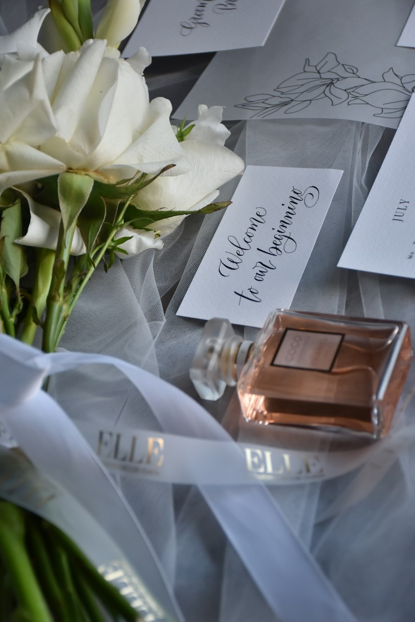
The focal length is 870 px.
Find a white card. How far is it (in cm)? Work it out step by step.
Pixel: (261, 244)
Edges: (207, 319), (311, 169)
Size in pixels = √((311 - 207)² + (319 - 169)²) = 183 px
Actual size ≈ 8.8 cm
Distance from the camera = focal length · actual size / size in pixels = 870 · 8.8 / 183 = 41.8 cm
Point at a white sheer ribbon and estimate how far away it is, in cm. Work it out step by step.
Pixel: (227, 462)
Edges: (93, 449), (391, 464)
Size in pixels = √((391 - 93)² + (464 - 449)²) = 298 px
Actual size ≈ 11.0 cm
Distance from the camera = focal length · actual size / size in pixels = 870 · 11.0 / 298 = 32.1 cm
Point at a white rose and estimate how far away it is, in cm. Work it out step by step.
Pixel: (200, 174)
Edges: (156, 229), (222, 108)
Size in pixels = √((222 - 156)² + (229 - 108)²) = 138 px
Actual size ≈ 6.2 cm
Distance from the camera = focal length · actual size / size in pixels = 870 · 6.2 / 138 = 39.1 cm
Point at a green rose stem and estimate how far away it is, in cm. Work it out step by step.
Pixel: (86, 276)
Edges: (46, 350), (129, 197)
Size in pixels = √((129 - 46)² + (350 - 197)²) = 174 px
Actual size ≈ 7.4 cm
Distance from the camera = focal length · actual size / size in pixels = 870 · 7.4 / 174 = 37.0 cm
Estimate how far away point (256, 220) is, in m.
0.43
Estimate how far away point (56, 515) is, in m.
0.30
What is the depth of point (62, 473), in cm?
31.1
